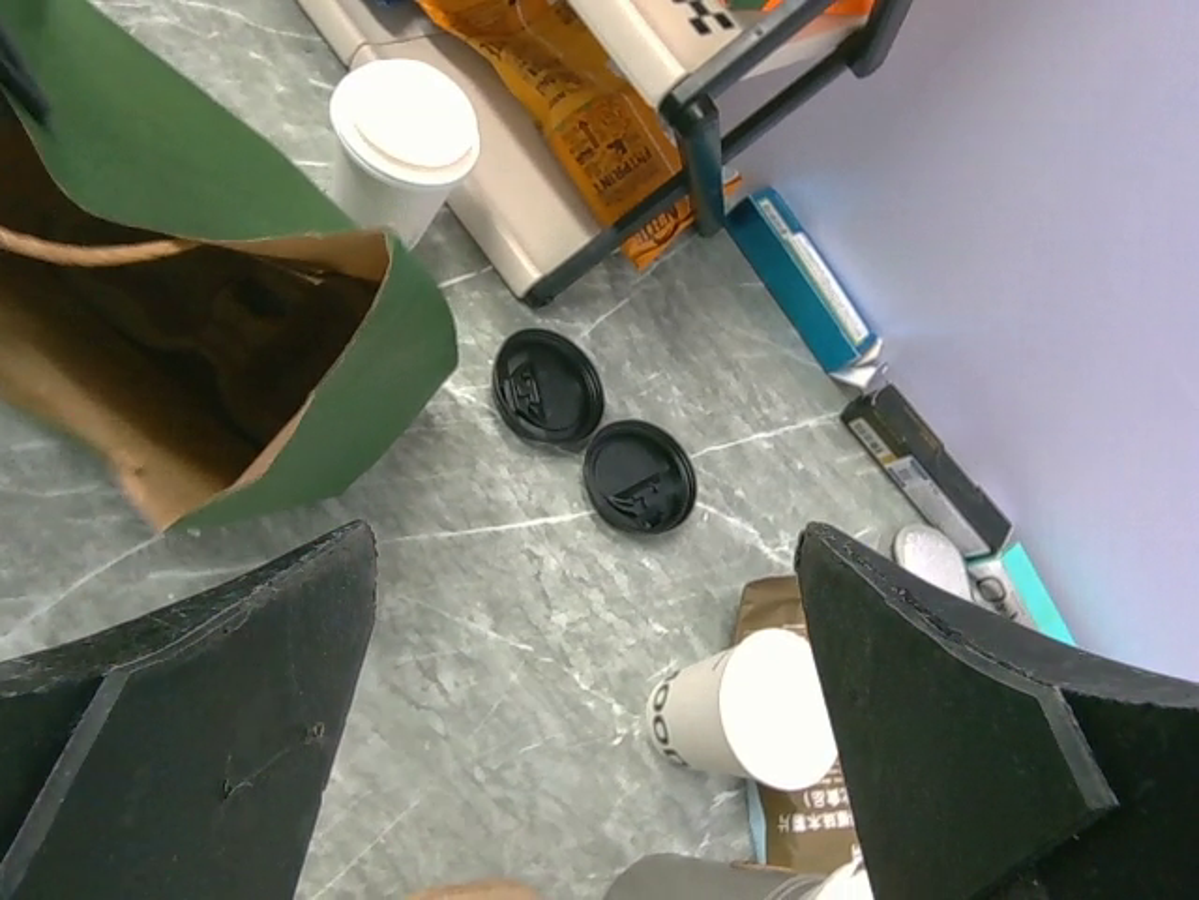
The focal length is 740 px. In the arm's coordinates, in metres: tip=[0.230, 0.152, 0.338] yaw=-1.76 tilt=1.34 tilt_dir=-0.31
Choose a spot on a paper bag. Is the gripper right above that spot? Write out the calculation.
Paper bag: pixel (244, 366)
Spot straight below the gripper: (345, 699)
Gap right in the picture ≈ -0.088 m
Gap up in the picture ≈ 0.159 m
Picture right, in the arm's axes = (cos(yaw), sin(yaw)) = (cos(-1.76), sin(-1.76)) = (-0.188, -0.982)
Picture up, in the arm's axes = (-sin(yaw), cos(yaw)) = (0.982, -0.188)
Move = gap right × picture right + gap up × picture up = -0.088 × (-0.188, -0.982) + 0.159 × (0.982, -0.188) = (0.173, 0.057) m
Goal = tip + move = (0.230, 0.152) + (0.173, 0.057) = (0.403, 0.209) m
Distance to move = √(0.173² + 0.057²) = 0.182 m
Lined up (within 0.02 m)? 0.182 ≥ 0.02, so no
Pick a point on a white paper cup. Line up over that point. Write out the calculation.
White paper cup: pixel (742, 713)
Spot straight below the gripper: (345, 699)
Gap right in the picture ≈ 0.202 m
Gap up in the picture ≈ -0.006 m
Picture right, in the arm's axes = (cos(yaw), sin(yaw)) = (cos(-1.76), sin(-1.76)) = (-0.188, -0.982)
Picture up, in the arm's axes = (-sin(yaw), cos(yaw)) = (0.982, -0.188)
Move = gap right × picture right + gap up × picture up = 0.202 × (-0.188, -0.982) + (-0.006) × (0.982, -0.188) = (-0.044, -0.197) m
Goal = tip + move = (0.230, 0.152) + (-0.044, -0.197) = (0.186, -0.045) m
Distance to move = √((-0.044)² + (-0.197)²) = 0.202 m
Already lined up (within 0.02 m)? 0.202 ≥ 0.02, so no
